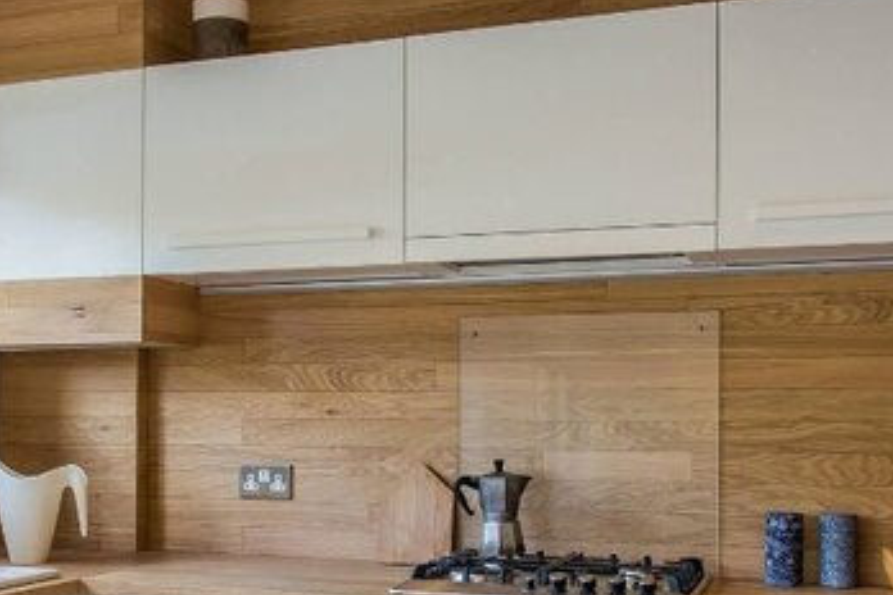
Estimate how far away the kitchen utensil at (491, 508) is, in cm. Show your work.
Edge pixels: (493, 460), (492, 557)
True span ≈ 21.1 cm
Span in pixels = √((493 - 492)² + (557 - 460)²) = 97 px
Focal length ≈ 1270 px
Distance from the camera = focal length × true span / span in pixels = 1270 × 21.1 / 97 = 276.3 cm
